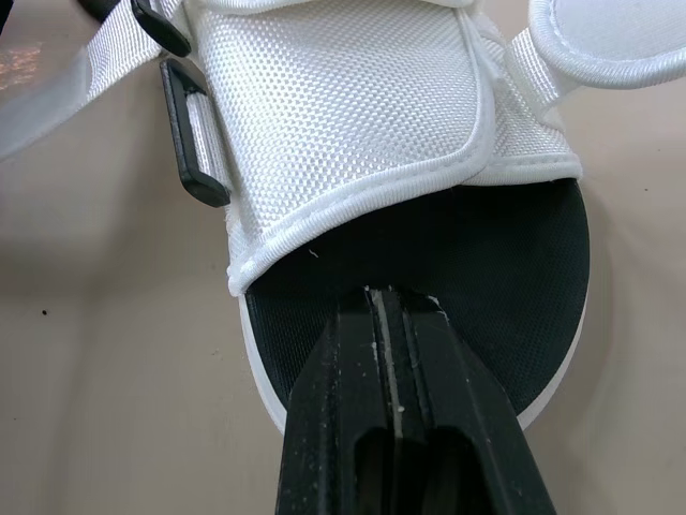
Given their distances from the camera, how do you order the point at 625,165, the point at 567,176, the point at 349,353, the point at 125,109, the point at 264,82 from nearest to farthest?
the point at 349,353, the point at 264,82, the point at 567,176, the point at 625,165, the point at 125,109

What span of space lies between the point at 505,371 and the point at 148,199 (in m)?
0.135

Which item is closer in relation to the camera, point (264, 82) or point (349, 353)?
point (349, 353)

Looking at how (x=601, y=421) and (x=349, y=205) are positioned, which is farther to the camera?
(x=601, y=421)

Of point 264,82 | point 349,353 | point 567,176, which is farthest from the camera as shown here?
point 567,176

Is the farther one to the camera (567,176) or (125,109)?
(125,109)

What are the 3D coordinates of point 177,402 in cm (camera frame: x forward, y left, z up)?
(11.6, 4.7, -4.0)

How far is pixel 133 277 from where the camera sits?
139mm

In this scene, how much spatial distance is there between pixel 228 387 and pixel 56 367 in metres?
0.056

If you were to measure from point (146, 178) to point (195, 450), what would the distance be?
0.342ft

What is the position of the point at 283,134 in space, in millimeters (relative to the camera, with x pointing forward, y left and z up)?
(91, 13, 27)

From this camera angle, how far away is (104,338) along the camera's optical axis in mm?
129

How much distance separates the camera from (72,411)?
0.118 meters

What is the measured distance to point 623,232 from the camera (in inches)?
5.26

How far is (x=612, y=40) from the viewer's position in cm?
8.4

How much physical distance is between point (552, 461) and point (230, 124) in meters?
0.111

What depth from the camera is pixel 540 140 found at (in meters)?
0.110

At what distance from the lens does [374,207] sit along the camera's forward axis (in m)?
0.086

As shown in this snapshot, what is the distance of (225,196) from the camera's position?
0.300 feet

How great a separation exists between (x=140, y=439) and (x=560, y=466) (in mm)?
108

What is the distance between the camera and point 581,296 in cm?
10.7

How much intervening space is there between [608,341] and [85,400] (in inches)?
5.87

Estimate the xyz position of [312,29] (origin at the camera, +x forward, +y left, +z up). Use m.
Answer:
(0.096, 0.007, 0.053)
